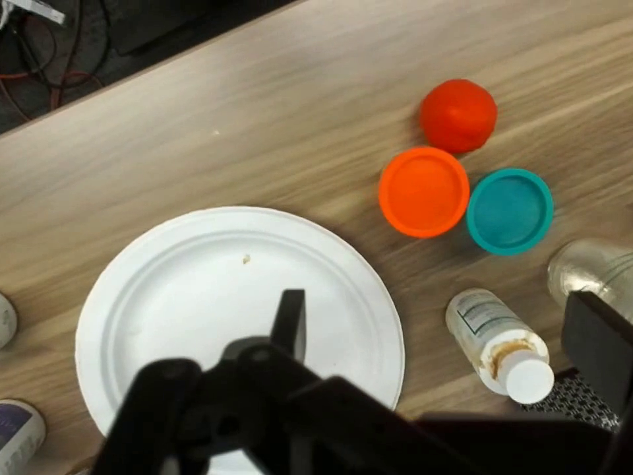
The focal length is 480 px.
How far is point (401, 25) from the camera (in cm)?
30.0
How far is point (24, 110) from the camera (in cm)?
130.5
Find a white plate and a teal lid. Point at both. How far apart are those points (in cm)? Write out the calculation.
White plate: at (186, 292), depth: about 33.0 cm
Teal lid: at (512, 205), depth: about 28.1 cm
Gap across the image: about 21.2 cm
Depth gap = 33.0 - 28.1 = 4.9 cm
Straight-line distance = sqrt(gap across the image^2 + depth gap^2) = sqrt(21.2^2 + 4.9^2) = 21.8 cm
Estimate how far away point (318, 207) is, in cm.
32.5
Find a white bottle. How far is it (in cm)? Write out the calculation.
Position in the image: (506, 350)
Opposite edges: (476, 370), (523, 323)
Apparent size = sqrt((523 - 476)^2 + (370 - 323)^2) = 66 px
Actual size: about 3.9 cm
Distance = focal length * actual size / apparent size = 480 * 3.9 / 66 = 28.4 cm
